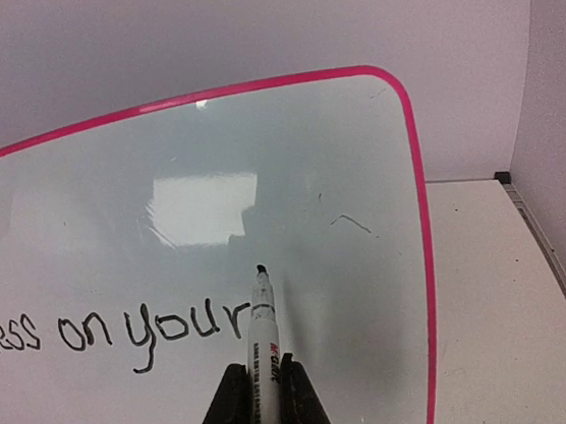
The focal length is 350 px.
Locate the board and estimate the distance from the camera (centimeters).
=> column 351, row 150, 19.4 cm
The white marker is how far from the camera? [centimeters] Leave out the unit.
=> 9.6
